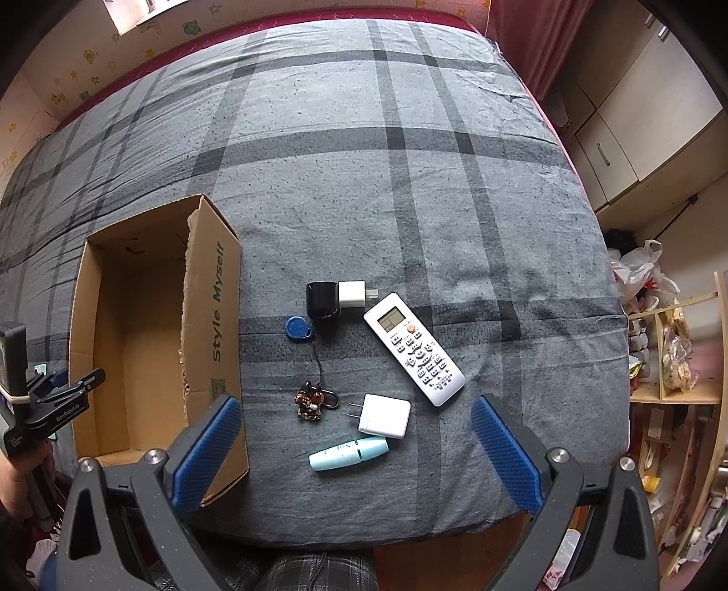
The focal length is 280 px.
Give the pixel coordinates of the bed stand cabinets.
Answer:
(637, 137)

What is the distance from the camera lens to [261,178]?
1.185ft

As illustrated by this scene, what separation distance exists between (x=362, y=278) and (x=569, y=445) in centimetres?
37.2

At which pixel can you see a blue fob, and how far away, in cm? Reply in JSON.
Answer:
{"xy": [298, 328], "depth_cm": 31.8}

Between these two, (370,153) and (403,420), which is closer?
(403,420)

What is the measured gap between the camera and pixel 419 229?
34.3 centimetres

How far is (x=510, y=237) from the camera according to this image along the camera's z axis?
0.344 metres

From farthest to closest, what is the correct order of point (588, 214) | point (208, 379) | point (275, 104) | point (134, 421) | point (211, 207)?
point (275, 104) → point (588, 214) → point (134, 421) → point (211, 207) → point (208, 379)

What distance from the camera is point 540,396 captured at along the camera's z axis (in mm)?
300

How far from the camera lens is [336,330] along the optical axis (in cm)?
32.2

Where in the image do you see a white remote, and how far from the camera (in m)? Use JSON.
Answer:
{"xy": [414, 350], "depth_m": 0.305}

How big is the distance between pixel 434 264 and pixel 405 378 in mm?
143

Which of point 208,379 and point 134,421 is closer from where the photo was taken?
point 208,379

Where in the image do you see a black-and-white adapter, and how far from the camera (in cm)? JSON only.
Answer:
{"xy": [339, 298], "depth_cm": 31.1}

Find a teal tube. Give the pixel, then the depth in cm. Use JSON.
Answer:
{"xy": [348, 455], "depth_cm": 27.5}

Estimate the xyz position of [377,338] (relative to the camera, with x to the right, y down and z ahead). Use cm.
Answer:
(2.2, 2.7, 32.0)

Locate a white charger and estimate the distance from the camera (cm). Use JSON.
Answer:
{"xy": [385, 416], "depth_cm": 28.6}

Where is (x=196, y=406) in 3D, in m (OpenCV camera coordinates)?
(-0.141, 0.079, 0.205)

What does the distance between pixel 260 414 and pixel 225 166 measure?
37.5cm

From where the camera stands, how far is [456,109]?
394 millimetres

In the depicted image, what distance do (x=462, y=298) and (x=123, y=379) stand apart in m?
0.495

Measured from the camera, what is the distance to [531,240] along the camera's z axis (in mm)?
342

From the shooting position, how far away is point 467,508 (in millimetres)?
274
